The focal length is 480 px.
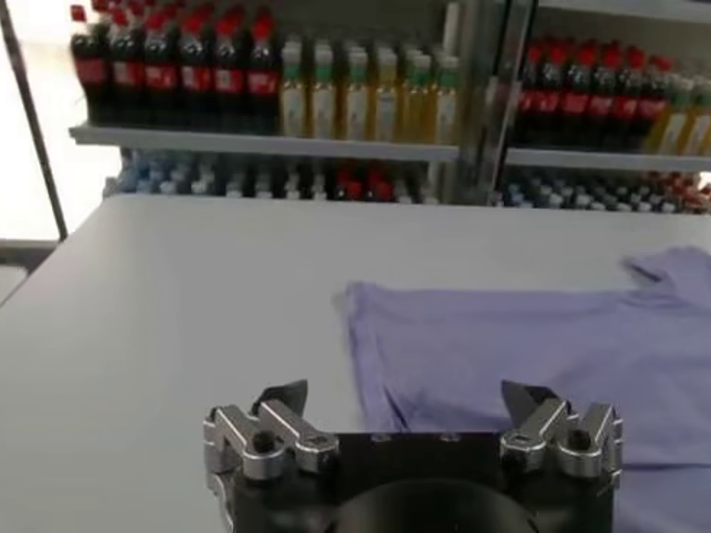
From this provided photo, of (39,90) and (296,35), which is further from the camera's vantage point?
(39,90)

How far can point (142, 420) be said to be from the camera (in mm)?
331

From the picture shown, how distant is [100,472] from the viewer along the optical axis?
296mm

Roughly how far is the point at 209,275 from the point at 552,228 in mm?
447

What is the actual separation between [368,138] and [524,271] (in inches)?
28.42

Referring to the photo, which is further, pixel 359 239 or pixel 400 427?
pixel 359 239

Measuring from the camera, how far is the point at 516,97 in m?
1.033

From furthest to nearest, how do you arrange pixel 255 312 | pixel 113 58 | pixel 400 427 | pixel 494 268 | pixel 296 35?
pixel 296 35, pixel 113 58, pixel 494 268, pixel 255 312, pixel 400 427

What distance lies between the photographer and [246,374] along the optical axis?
0.376 metres

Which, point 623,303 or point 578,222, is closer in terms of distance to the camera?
point 623,303

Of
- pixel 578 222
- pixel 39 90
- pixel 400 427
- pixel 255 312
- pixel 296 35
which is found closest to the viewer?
pixel 400 427

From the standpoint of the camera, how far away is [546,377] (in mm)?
391

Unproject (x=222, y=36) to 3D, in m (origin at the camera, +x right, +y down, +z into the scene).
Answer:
(-0.284, -0.490, 1.039)

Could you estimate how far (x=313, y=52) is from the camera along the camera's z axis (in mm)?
1120

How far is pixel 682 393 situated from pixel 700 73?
1286 millimetres

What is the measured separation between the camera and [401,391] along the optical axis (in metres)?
0.368

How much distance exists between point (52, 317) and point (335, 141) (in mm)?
821

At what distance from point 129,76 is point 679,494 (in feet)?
3.806

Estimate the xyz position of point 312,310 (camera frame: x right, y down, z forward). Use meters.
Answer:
(-0.040, 0.042, 0.451)

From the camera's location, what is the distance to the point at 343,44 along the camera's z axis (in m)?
1.163

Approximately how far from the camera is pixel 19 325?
1.331 ft

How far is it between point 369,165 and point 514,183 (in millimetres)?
438

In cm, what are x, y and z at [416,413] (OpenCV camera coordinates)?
(4.5, 10.9, 35.1)
